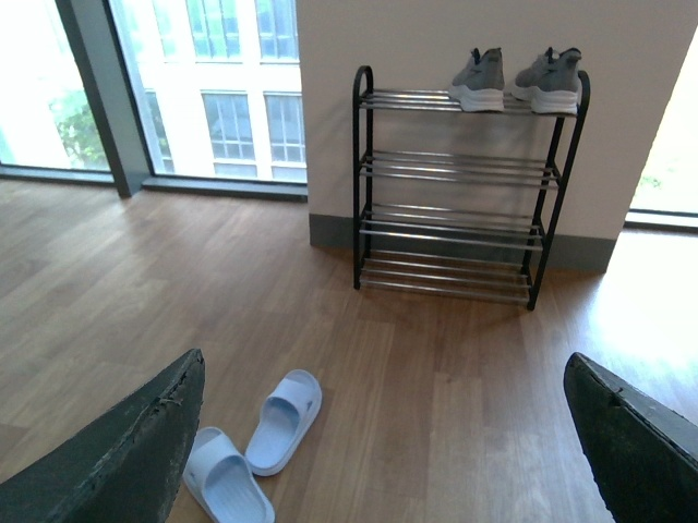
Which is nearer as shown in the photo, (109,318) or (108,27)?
(109,318)

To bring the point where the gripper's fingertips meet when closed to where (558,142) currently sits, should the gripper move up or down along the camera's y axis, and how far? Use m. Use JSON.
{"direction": "up", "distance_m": 0.321}

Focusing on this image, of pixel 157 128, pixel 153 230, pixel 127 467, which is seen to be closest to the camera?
pixel 127 467

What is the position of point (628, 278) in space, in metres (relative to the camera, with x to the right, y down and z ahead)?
(0.741, 0.031, 1.143)

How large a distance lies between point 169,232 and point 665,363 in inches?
53.73

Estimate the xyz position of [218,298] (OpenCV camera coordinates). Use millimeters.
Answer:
(-328, 79, 1090)

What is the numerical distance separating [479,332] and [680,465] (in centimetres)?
93.6

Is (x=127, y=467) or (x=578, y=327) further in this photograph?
(x=578, y=327)

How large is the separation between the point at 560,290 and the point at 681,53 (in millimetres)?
566

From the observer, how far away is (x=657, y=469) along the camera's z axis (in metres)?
0.073

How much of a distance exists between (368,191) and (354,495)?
76.5cm

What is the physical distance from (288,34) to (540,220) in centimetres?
109.2

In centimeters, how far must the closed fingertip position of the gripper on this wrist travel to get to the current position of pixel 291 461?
68.6

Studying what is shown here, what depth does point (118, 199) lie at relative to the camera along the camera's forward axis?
1.607 m

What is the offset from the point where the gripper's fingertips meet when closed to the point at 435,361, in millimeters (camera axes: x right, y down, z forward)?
(170, 172, 792)

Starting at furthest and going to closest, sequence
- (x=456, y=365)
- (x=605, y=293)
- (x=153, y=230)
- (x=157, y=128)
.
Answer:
(x=157, y=128)
(x=153, y=230)
(x=605, y=293)
(x=456, y=365)

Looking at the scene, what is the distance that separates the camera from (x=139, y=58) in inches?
66.82

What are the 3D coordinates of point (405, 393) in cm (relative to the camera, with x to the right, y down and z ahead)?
(10.6, 24.1, 82.2)

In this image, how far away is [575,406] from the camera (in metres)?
0.094

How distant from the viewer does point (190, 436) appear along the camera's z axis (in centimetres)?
9.1

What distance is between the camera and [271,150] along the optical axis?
70.59 inches

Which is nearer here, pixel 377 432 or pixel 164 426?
pixel 164 426

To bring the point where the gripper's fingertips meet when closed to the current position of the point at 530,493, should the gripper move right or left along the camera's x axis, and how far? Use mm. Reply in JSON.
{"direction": "right", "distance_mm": 271}

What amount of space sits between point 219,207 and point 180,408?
1.545m

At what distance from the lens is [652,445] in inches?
2.88

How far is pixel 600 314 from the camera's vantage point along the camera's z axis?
3.354 feet

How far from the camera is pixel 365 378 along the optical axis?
85.5cm
